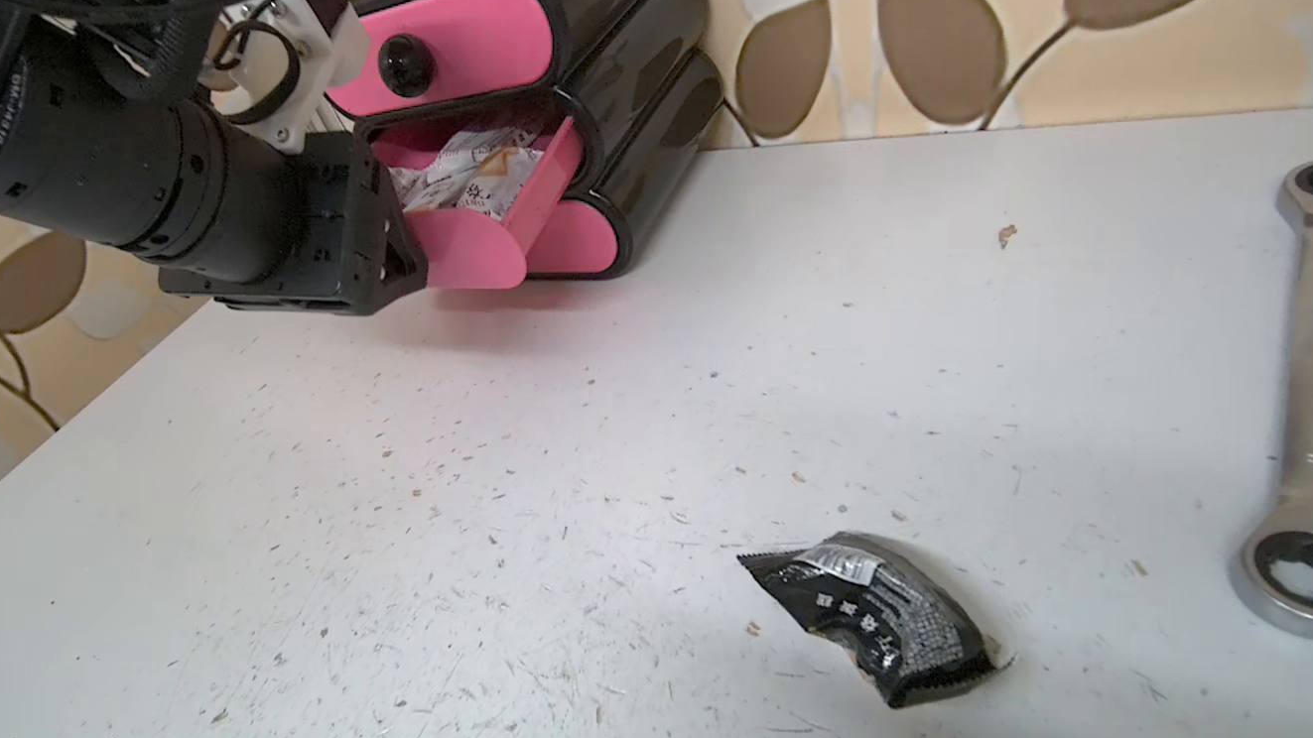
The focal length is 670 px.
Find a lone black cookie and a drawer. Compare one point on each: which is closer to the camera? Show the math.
Lone black cookie: pixel (874, 619), depth ≈ 22.1 cm
Drawer: pixel (541, 42), depth ≈ 35.6 cm
Compare the depths: 22.1 < 35.6
Closer: lone black cookie
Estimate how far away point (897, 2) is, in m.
0.416
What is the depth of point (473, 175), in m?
0.381
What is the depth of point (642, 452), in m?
0.339
